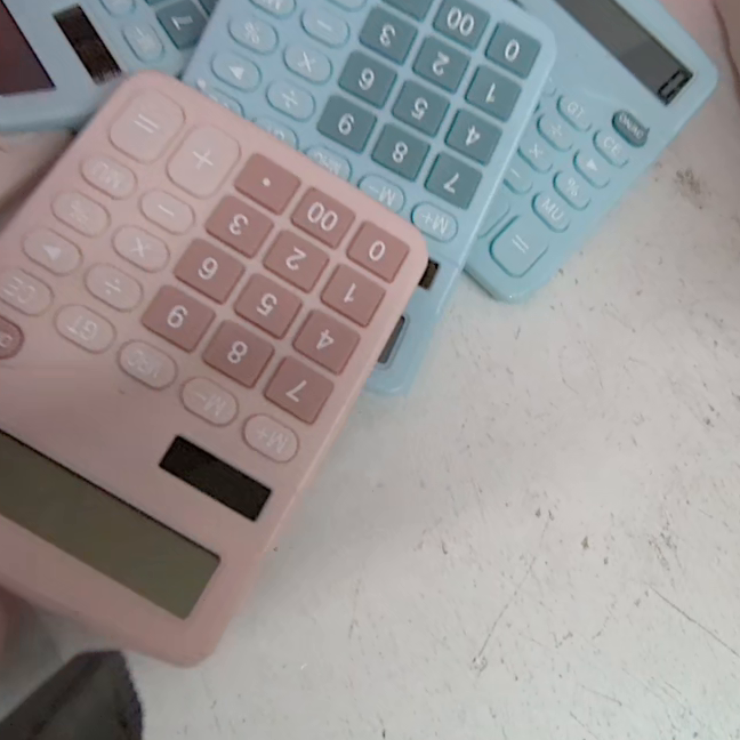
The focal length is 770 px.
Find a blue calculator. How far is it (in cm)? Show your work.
Pixel: (366, 51)
Edge pixels: (188, 67), (486, 208)
Apparent span = √((486 − 188)² + (208 − 67)²) = 330 px
True span ≈ 11.7 cm
Depth = focal length × true span ÷ apparent span = 770 × 11.7 ÷ 330 = 27.3 cm
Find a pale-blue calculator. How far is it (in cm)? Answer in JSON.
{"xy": [625, 89], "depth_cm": 34.6}
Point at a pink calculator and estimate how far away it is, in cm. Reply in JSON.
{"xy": [99, 432], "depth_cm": 22.5}
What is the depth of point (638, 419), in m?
0.31
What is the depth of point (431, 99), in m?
0.28
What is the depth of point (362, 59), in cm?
27.9
